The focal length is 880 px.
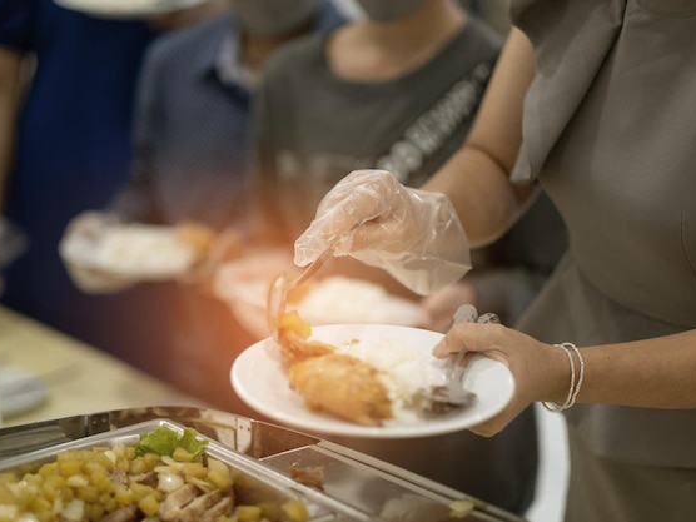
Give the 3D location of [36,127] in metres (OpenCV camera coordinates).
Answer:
(-1.19, -0.51, 3.35)

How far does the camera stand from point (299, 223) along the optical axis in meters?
2.20

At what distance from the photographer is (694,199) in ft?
3.71

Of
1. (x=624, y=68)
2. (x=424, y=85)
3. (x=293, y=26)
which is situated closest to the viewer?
(x=624, y=68)

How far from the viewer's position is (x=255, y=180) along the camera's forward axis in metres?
2.35

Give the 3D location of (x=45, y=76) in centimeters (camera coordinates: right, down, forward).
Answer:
(-113, -69, 328)

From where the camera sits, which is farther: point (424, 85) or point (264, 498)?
point (424, 85)

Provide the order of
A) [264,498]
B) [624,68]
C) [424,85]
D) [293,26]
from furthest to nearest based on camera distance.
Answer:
[293,26] → [424,85] → [624,68] → [264,498]

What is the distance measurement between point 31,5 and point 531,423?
91.7 inches

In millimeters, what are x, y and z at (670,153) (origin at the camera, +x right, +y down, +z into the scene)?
(420, -140, 1149)

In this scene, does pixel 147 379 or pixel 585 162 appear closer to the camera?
pixel 585 162

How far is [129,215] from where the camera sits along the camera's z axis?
111 inches

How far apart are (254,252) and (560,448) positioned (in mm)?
1061

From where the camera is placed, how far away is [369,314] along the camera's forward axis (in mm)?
1847

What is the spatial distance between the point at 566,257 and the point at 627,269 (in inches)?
9.1

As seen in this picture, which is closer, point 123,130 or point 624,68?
point 624,68

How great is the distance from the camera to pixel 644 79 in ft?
3.93

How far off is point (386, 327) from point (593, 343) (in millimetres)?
443

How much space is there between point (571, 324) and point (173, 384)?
6.96 feet

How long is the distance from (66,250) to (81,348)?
32 centimetres

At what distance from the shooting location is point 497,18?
10.9 ft

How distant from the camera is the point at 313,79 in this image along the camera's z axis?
2208 mm

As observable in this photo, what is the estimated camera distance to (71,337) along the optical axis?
3602 mm
